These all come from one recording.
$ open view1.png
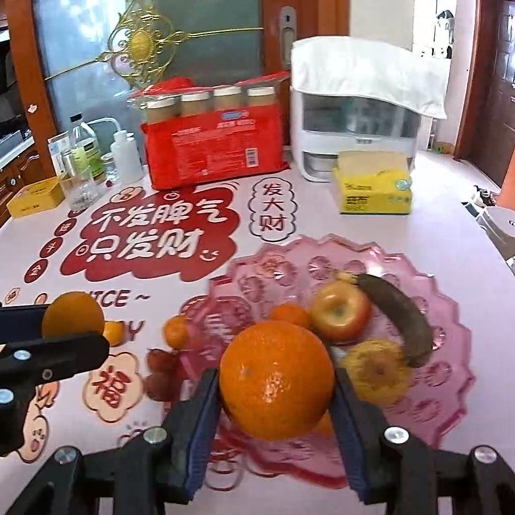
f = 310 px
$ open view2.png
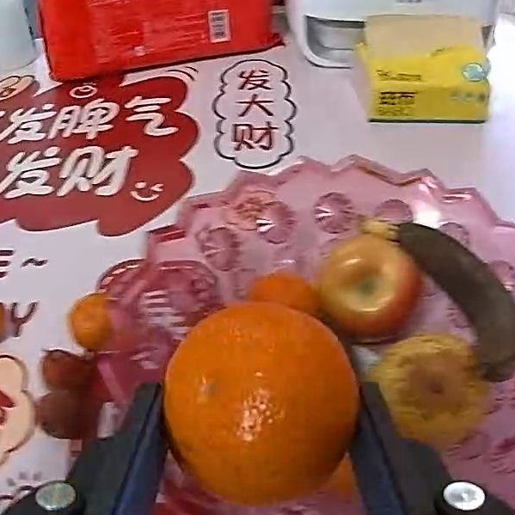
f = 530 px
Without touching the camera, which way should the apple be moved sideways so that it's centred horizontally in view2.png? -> left
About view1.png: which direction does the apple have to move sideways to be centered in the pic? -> left
